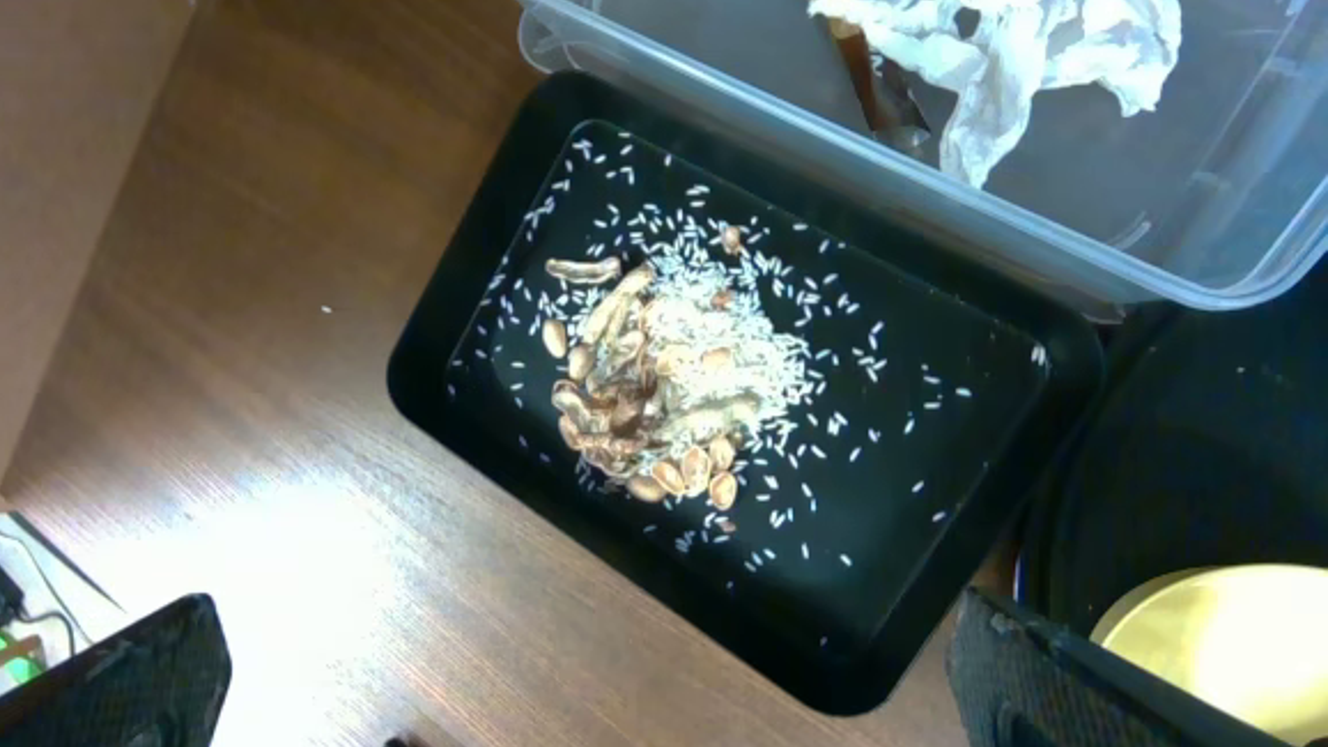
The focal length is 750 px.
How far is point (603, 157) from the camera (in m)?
0.381
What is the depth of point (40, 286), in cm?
48.4
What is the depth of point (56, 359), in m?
0.518
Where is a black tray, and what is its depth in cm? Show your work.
Position in the image: (830, 617)
Opposite edges: (451, 245), (995, 538)
Apparent size = sqrt((995 - 451)^2 + (538 - 245)^2) = 618 px
Physical size ≈ 28.2 cm
Distance from the camera = focal length * physical size / apparent size = 750 * 28.2 / 618 = 34.2 cm
